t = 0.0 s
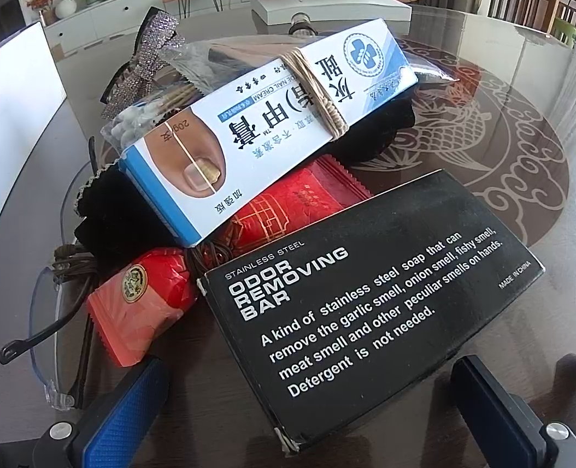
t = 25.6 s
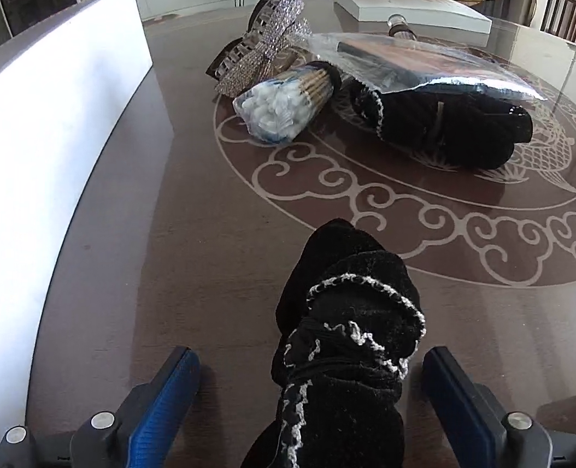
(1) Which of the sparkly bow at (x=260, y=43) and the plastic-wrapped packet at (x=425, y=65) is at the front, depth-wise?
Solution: plastic-wrapped packet
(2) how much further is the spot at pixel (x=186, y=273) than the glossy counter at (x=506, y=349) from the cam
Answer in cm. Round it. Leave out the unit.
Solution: 4
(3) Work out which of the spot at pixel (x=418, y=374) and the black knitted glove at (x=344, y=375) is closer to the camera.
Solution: black knitted glove at (x=344, y=375)
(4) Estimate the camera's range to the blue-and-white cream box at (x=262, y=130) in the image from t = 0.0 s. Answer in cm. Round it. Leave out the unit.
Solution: 12
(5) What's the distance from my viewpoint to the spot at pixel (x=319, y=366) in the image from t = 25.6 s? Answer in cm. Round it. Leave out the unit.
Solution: 8
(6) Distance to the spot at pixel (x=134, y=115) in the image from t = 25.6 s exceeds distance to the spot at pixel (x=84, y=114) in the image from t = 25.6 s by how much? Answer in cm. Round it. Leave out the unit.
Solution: 6
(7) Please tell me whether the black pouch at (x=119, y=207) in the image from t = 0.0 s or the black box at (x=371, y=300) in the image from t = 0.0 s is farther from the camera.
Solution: black pouch
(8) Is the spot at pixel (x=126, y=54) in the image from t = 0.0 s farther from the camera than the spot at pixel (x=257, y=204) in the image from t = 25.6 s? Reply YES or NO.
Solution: YES
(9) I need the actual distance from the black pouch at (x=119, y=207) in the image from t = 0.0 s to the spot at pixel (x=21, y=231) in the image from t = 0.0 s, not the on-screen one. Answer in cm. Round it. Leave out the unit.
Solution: 13
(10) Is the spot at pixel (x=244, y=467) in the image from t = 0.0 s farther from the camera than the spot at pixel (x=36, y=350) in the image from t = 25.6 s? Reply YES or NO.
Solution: NO
